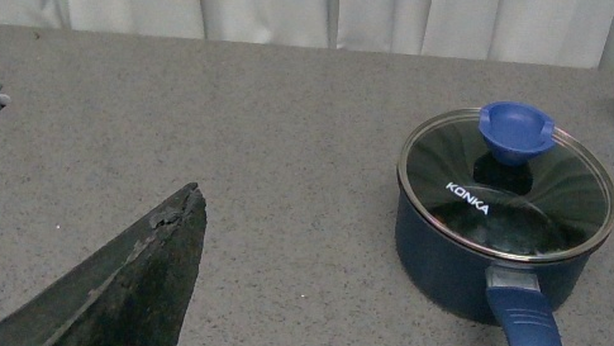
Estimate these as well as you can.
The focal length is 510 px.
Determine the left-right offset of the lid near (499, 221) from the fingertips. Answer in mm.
83 millimeters to the right to line up with the lid near (499, 221).
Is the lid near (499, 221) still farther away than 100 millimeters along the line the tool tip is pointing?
yes
